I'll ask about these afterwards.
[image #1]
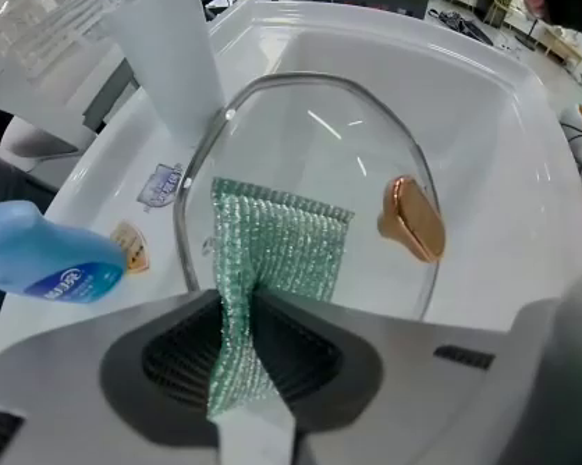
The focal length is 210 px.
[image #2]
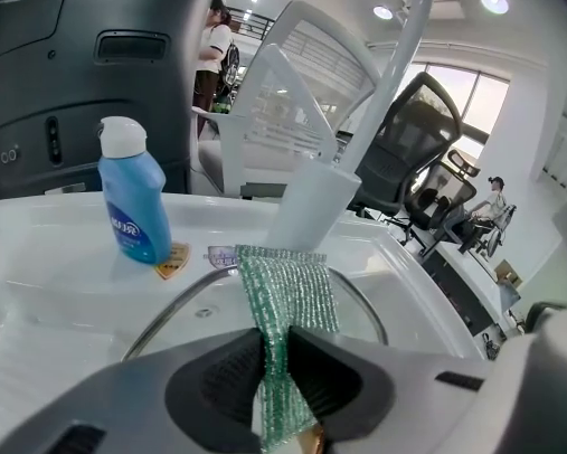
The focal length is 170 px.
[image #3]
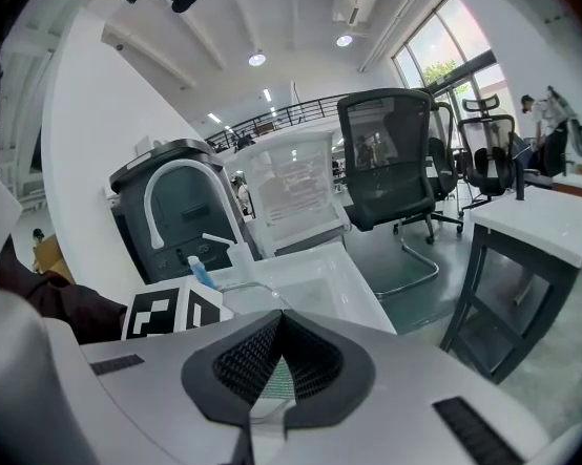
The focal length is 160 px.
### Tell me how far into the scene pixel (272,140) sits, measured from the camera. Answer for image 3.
0.580 metres

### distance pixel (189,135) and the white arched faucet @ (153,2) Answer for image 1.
0.093 metres

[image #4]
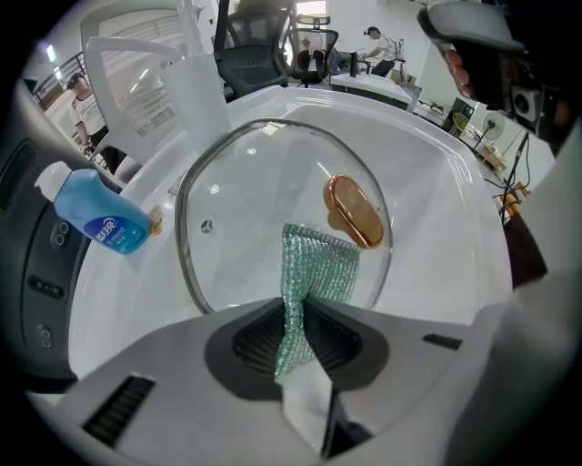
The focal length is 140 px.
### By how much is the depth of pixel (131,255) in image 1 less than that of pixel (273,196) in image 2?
0.443 metres

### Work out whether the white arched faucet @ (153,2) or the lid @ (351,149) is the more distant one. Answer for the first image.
The lid

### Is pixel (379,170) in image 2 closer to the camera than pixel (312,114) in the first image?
No

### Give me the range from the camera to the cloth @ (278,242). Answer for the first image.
0.122 metres

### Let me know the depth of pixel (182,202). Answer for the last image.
0.112 metres

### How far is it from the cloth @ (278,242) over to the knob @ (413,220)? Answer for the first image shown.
0.089 metres

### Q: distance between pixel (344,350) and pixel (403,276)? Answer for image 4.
0.204 metres

